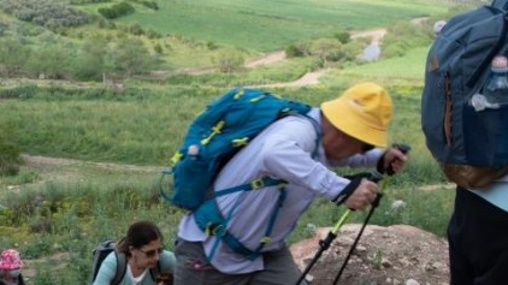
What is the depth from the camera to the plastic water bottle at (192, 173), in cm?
420.3
